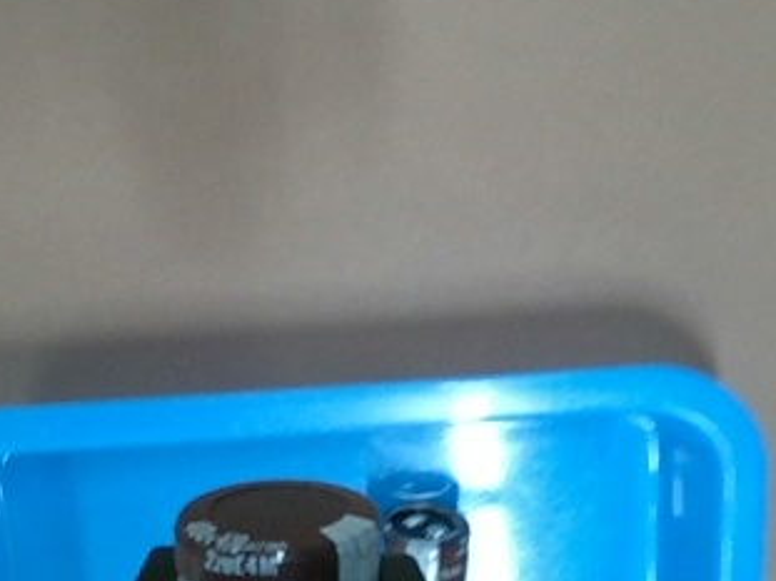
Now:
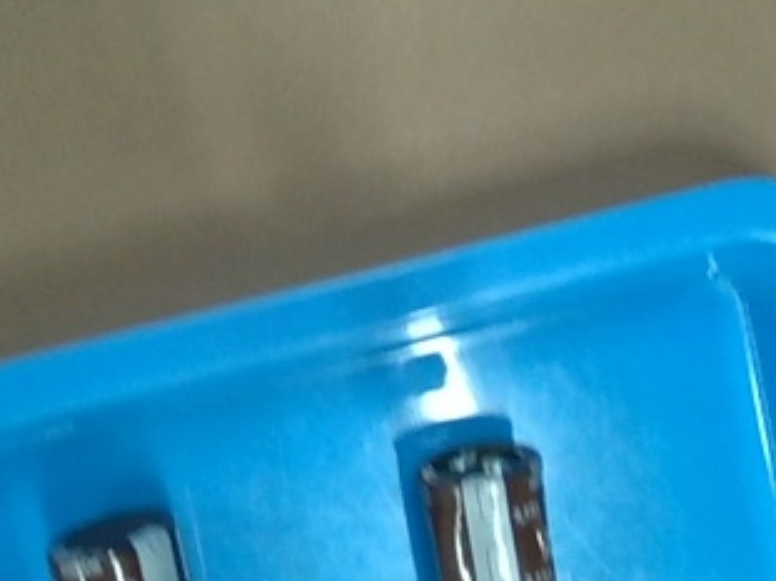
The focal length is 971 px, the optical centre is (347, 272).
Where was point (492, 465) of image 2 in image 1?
[435, 531]
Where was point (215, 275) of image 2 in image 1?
[254, 345]
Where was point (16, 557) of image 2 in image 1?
[70, 523]
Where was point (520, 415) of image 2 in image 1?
[469, 488]
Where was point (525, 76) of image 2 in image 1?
[524, 234]
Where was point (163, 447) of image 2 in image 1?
[193, 464]
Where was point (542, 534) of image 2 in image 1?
out of view
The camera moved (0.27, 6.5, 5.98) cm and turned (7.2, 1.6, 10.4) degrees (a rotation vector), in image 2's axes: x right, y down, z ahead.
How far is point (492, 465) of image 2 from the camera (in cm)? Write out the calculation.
In image 1: (435, 531)
Lens distortion: small
With the camera's turn undone = (435, 531) rotated by (-7.2, -1.6, -10.4) degrees = (469, 646)
Shift in y = 646 - 465 = 181 px
Pixels from centre = 646 - 272 = 374 px
Depth = (focal length * move down - pixels from centre * move ahead) / shift = (971 * 6.5 - 374 * 5.98) / 181 = (6311.5 - 2236.52) / 181 = 4074.98 / 181 = 22.5 cm
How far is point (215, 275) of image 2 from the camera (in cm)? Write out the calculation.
In image 1: (254, 345)
Lens distortion: small
With the camera's turn undone = (254, 345) rotated by (-7.2, -1.6, -10.4) degrees = (251, 488)
Shift in y = 488 - 275 = 213 px
Pixels from centre = 488 - 272 = 216 px
Depth = (focal length * move down - pixels from centre * move ahead) / shift = (971 * 6.5 - 216 * 5.98) / 213 = (6311.5 - 1291.68) / 213 = 5019.82 / 213 = 23.6 cm
